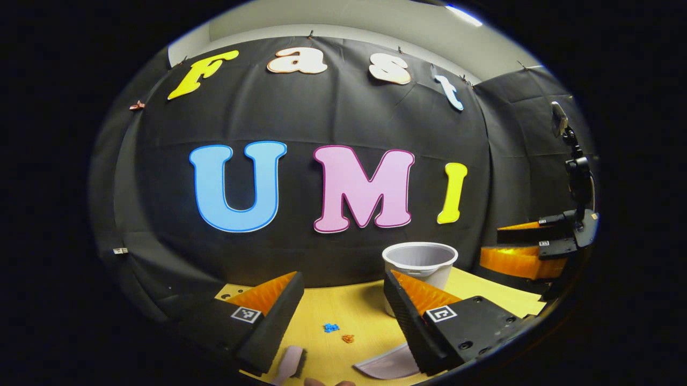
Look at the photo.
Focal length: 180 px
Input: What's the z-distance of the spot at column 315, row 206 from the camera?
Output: 53.6 centimeters
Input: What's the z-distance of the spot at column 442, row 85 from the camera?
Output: 61.4 centimeters
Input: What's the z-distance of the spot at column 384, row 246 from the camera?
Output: 60.2 centimeters
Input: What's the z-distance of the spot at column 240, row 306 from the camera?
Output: 6.5 centimeters
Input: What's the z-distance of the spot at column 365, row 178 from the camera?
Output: 55.9 centimeters
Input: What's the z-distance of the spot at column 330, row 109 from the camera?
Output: 51.5 centimeters
